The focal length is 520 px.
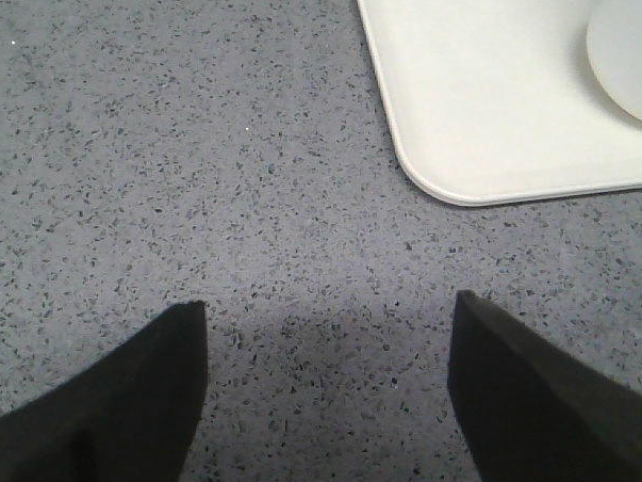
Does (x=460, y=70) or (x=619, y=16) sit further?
(x=460, y=70)

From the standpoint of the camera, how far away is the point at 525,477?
3.26 inches

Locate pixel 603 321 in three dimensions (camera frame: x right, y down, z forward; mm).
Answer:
(123, 35, 231)

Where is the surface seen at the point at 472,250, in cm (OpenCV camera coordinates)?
(7.0, 0.4, 24.1)

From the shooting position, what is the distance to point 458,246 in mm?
241

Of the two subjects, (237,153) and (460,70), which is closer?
(237,153)

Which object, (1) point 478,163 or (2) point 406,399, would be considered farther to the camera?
(1) point 478,163

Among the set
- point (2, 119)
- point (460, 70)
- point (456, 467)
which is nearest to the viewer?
point (456, 467)

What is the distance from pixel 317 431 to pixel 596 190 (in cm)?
17.0

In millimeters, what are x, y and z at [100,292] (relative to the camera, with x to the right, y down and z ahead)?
(-91, 21, 221)

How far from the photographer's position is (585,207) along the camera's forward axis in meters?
0.255

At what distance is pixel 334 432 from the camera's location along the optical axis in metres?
0.205

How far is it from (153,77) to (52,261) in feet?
0.347

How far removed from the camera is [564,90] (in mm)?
283

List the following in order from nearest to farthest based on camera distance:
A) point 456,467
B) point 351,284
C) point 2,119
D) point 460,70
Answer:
1. point 456,467
2. point 351,284
3. point 2,119
4. point 460,70

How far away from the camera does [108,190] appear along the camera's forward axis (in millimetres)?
241

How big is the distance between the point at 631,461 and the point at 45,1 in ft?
1.087

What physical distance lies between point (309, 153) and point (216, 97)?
57 millimetres

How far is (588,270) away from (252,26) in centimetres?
21.3

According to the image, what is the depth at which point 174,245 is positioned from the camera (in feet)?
0.760

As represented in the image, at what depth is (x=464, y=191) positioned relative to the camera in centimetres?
24.5

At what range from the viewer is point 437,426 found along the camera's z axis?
0.686 feet

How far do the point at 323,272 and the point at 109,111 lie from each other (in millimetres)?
133
